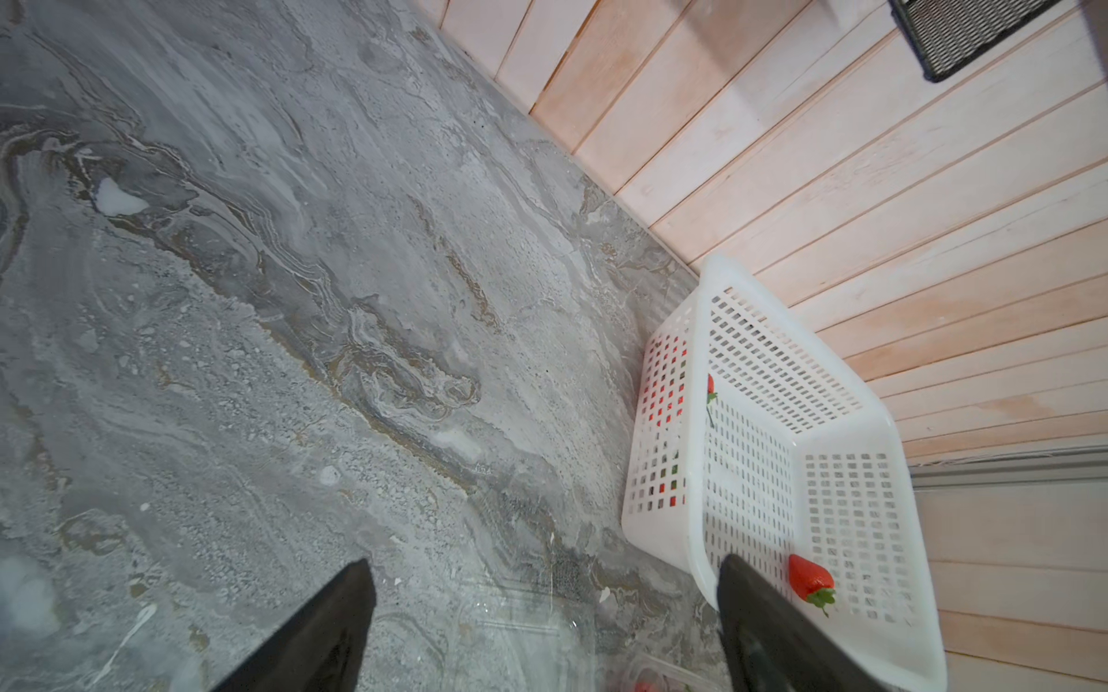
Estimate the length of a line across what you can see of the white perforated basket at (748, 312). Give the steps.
Physical size ≈ 33.0 cm
Opposite edges: (643, 370), (934, 599)
Apparent size = √((934 - 643)² + (599 - 370)²) = 370 px
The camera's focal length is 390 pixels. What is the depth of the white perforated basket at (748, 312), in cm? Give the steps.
Distance from the camera = focal length × physical size / apparent size = 390 × 33.0 / 370 = 34.8 cm
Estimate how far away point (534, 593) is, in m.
0.269
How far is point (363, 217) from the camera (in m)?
0.284
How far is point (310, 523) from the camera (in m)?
0.214
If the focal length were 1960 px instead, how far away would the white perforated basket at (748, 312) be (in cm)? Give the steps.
Distance from the camera = focal length × physical size / apparent size = 1960 × 33.0 / 370 = 174.8 cm
